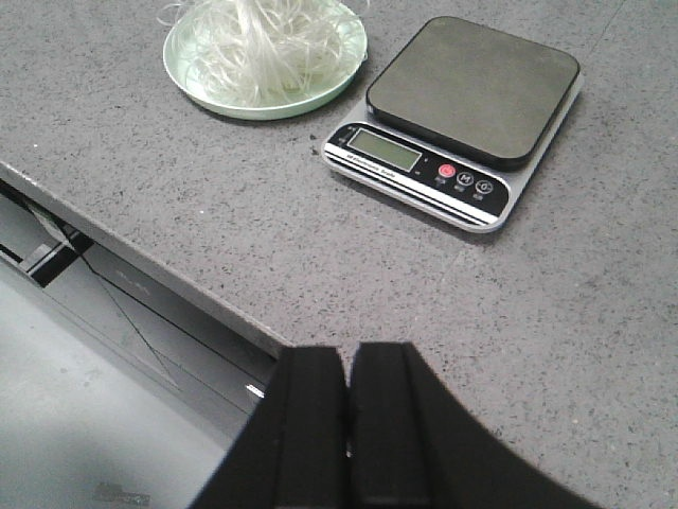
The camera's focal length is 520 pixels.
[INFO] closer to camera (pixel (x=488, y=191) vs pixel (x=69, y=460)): pixel (x=488, y=191)
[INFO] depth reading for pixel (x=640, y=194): 39.8 cm
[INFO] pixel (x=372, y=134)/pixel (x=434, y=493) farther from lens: pixel (x=372, y=134)
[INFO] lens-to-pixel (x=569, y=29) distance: 52.3 cm
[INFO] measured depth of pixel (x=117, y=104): 46.4 cm
